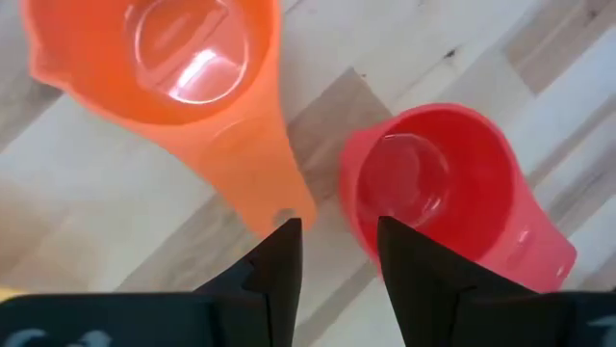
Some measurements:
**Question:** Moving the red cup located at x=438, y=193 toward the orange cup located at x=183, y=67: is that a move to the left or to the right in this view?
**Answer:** Left.

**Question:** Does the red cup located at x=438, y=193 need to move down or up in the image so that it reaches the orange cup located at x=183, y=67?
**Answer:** Up.

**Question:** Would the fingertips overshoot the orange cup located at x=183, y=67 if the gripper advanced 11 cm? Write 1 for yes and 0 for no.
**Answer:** 1

